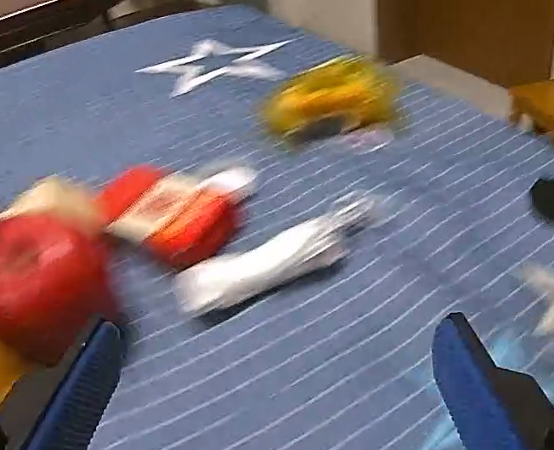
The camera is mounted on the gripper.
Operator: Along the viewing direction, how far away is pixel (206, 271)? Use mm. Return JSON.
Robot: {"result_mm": 280}
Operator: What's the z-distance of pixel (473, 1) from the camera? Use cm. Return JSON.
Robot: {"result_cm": 178.6}
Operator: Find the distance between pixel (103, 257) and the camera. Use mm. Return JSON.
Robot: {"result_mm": 249}
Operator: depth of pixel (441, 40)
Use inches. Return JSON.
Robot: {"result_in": 80.0}
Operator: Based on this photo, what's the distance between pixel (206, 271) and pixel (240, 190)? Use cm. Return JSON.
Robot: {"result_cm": 9.1}
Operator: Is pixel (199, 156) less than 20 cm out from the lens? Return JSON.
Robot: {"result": false}
